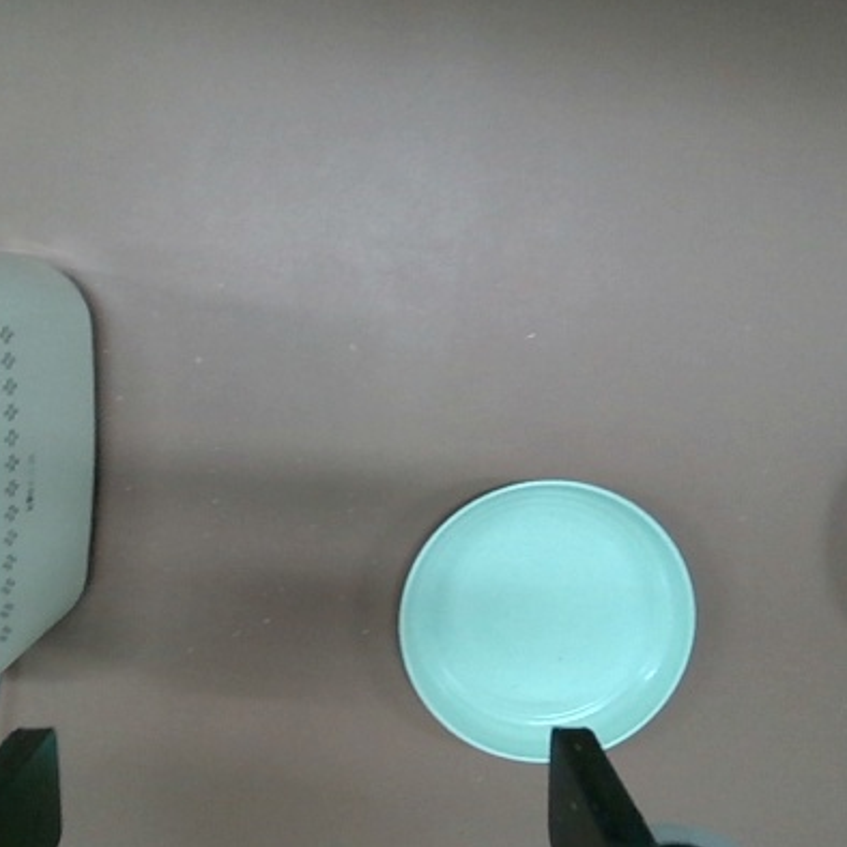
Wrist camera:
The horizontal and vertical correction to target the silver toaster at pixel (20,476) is 17.0 centimetres to the left and 1.4 centimetres up.
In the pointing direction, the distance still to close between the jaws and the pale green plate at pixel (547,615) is 40.9 centimetres.
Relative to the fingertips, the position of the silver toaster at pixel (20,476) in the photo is higher.
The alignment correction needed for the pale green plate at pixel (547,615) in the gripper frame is 14.0 centimetres to the right and 10.3 centimetres down.
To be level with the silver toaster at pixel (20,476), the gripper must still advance 27.8 centimetres.
